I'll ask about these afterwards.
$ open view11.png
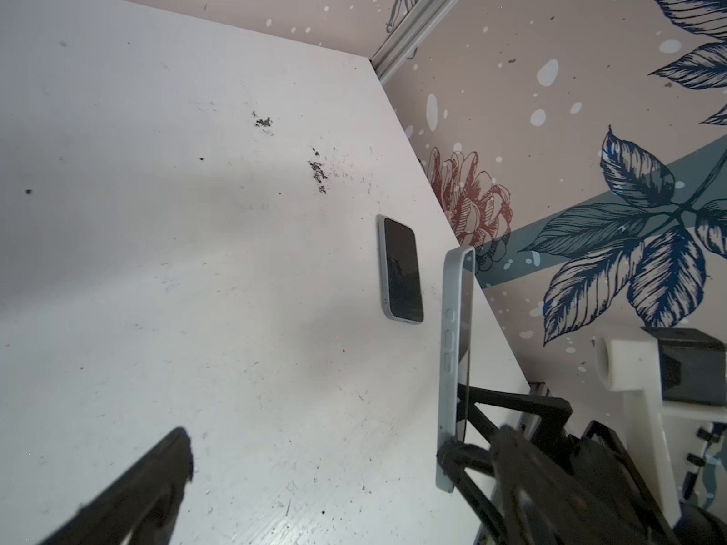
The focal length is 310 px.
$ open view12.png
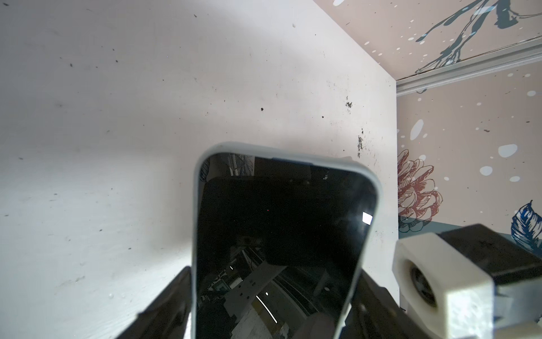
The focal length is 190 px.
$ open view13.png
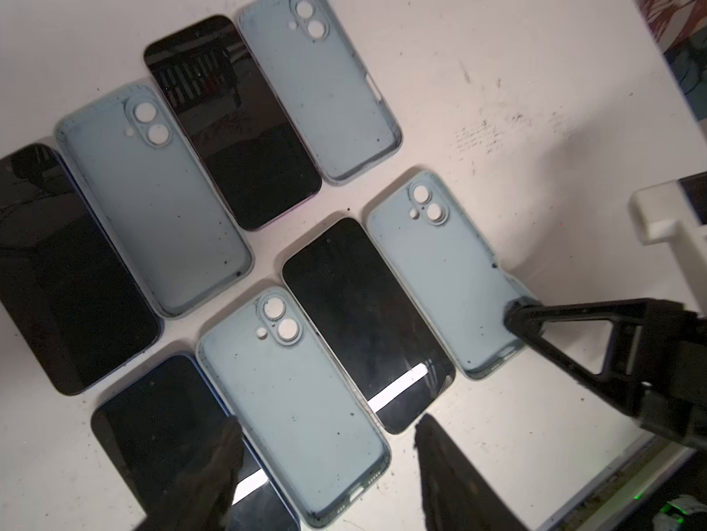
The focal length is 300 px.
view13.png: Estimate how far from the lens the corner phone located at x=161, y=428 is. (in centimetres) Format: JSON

{"estimate_cm": 18.5}

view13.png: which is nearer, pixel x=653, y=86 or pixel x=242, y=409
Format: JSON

{"estimate": "pixel x=242, y=409"}

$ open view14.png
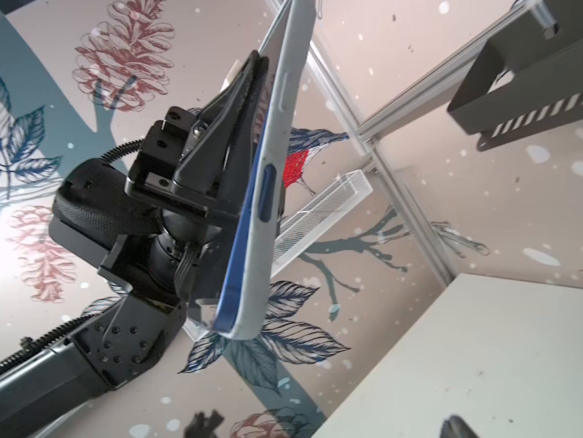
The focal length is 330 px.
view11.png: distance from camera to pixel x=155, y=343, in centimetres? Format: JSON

{"estimate_cm": 23.2}

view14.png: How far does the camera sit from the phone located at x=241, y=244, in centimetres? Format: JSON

{"estimate_cm": 12.8}

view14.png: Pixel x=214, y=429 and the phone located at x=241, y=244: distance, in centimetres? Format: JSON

{"estimate_cm": 71.7}

